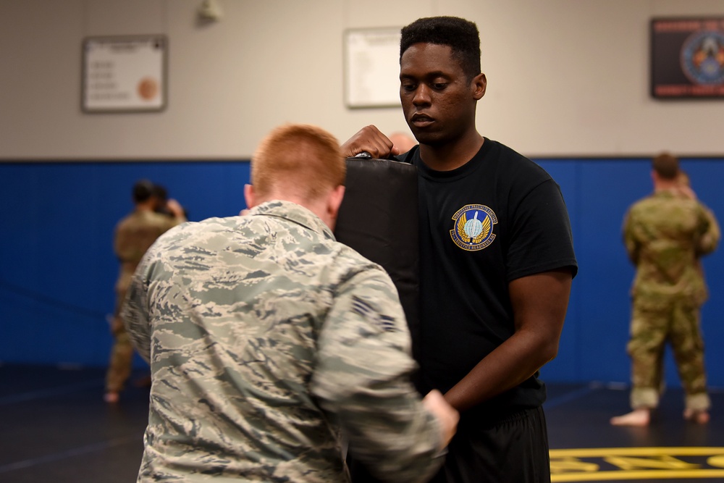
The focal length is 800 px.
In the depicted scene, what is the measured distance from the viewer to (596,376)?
8352 millimetres

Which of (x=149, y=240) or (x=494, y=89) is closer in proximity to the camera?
(x=149, y=240)

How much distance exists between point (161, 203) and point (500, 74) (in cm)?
377

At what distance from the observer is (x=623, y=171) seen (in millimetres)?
8352

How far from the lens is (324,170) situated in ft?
5.16

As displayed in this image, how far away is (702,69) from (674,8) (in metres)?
0.70

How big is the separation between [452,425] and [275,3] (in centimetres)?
809

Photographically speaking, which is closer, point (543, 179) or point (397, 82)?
point (543, 179)

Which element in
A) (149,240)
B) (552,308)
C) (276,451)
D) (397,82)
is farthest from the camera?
(397,82)

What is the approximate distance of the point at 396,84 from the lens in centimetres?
859

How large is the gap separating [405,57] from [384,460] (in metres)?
1.02

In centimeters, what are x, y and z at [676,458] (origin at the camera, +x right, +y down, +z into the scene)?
(199, 137, 508)

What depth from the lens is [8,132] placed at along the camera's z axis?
9531 mm

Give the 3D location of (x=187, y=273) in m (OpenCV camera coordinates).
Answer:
(-0.32, 0.06, 1.46)

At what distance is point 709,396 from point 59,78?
308 inches

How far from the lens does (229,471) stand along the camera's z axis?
1381 mm

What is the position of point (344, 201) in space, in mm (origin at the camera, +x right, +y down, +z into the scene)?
(-40, -91, 1834)

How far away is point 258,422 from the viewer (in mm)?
1401

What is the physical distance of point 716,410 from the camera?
6.77 m

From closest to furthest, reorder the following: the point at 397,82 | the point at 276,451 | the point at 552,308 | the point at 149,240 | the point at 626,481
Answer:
the point at 276,451, the point at 552,308, the point at 626,481, the point at 149,240, the point at 397,82

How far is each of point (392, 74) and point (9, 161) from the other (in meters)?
4.69

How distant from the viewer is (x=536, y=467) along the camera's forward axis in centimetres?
200
